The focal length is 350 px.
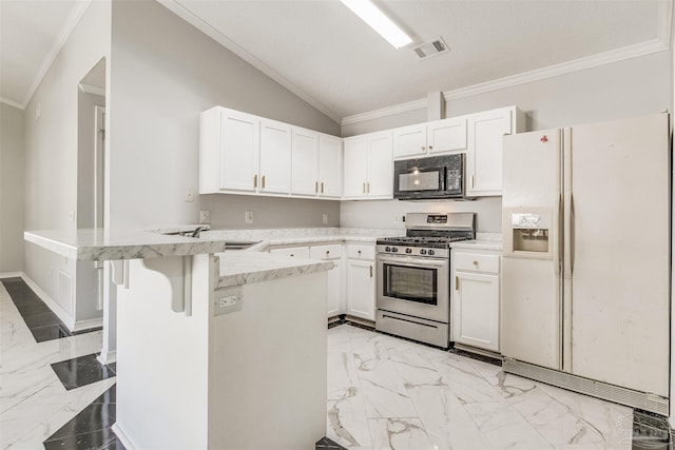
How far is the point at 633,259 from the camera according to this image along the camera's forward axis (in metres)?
2.18

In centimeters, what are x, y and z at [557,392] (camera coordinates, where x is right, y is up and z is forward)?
(148, -113, 235)

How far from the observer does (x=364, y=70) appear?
3588mm

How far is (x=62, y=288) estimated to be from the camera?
3746 millimetres

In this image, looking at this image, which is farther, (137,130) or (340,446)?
(137,130)

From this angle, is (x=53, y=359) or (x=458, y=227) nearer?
(x=53, y=359)

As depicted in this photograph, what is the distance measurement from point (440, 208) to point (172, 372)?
3.14 m

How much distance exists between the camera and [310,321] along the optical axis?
1569mm

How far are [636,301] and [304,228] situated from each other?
3134mm

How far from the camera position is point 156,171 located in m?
2.97

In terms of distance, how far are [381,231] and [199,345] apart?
10.8 ft

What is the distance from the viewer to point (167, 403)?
53.8 inches

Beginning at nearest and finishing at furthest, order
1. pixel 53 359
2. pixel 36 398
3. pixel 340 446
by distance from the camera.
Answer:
pixel 340 446, pixel 36 398, pixel 53 359

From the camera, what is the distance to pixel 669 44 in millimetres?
2633

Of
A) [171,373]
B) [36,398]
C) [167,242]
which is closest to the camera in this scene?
[167,242]

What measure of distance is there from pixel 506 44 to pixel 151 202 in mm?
3285

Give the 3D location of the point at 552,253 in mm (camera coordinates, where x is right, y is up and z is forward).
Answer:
(1498, -199, 2438)

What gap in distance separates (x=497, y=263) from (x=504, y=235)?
0.94 feet

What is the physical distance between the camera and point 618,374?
7.23 ft

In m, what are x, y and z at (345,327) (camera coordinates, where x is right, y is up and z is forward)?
(0.08, -1.08, 3.70)

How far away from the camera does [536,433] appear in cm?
186

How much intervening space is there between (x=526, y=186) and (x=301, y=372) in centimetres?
208

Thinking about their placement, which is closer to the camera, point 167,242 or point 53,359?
point 167,242
